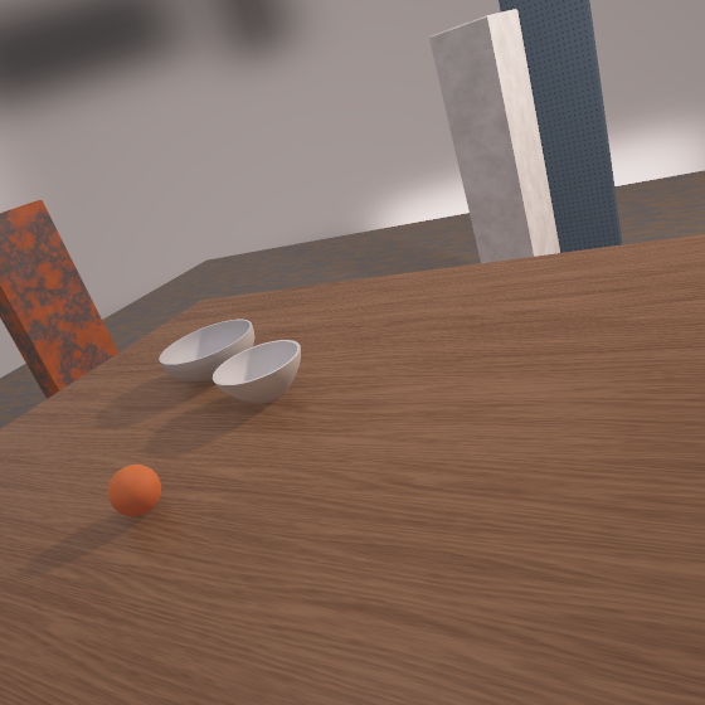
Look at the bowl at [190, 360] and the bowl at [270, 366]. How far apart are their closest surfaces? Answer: 2.9cm.
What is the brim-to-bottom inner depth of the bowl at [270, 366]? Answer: 3.4cm.
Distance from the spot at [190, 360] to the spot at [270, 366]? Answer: 15.2cm.
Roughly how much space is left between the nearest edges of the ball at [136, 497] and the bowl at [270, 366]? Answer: 11.2cm.
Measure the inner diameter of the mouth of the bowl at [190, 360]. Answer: 10.8cm.
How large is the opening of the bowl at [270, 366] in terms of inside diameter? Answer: 8.6cm.
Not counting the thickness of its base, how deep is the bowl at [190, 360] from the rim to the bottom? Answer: 3.6cm.
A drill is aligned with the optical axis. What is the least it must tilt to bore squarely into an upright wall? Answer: 22 deg.
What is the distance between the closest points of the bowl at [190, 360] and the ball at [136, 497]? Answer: 18.4cm.
